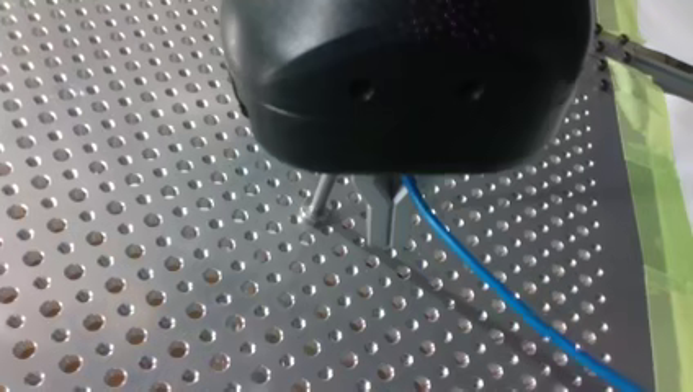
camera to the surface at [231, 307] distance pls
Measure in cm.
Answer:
roughly 25.2 centimetres
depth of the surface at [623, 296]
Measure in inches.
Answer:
roughly 12.8 inches
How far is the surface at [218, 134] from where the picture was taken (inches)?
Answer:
roughly 12.2 inches
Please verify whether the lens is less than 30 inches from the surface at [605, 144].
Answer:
yes
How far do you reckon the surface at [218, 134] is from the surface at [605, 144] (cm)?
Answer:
roughly 30.7 centimetres
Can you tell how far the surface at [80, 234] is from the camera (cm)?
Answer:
roughly 25.1 centimetres
